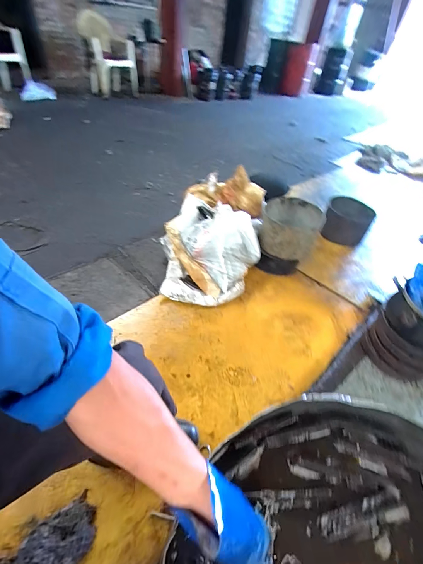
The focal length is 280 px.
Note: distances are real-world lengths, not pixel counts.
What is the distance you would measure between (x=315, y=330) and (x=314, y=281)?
30.0cm

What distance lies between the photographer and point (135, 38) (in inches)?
70.95

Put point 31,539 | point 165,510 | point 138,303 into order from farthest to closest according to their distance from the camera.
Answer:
point 138,303, point 165,510, point 31,539

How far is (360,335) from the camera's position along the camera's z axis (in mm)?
1099

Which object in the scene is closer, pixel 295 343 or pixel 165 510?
pixel 165 510

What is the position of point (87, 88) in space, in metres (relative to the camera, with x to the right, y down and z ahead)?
(-0.933, -1.454, 2.099)

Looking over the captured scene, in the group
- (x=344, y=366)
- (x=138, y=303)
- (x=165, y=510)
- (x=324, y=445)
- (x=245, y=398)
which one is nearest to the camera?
(x=324, y=445)

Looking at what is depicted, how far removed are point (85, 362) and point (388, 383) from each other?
1.046 meters

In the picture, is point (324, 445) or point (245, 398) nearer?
point (324, 445)

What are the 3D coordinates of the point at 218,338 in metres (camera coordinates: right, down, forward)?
(0.026, 0.216, 1.072)

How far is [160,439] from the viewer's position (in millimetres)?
325

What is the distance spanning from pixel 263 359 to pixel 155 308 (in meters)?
0.474

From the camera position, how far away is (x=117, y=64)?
2110 mm

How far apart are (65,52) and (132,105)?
0.523 metres

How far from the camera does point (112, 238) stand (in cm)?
146.1

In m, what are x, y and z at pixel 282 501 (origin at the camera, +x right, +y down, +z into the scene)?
(0.109, 0.340, 0.431)

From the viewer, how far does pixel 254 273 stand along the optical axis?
1352 millimetres

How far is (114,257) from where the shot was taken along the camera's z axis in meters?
1.292

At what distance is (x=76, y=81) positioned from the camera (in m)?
2.073

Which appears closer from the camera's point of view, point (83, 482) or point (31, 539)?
point (31, 539)

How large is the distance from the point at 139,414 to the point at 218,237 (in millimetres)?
971

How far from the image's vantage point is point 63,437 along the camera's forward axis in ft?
1.235

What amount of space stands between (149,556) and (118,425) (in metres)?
0.561
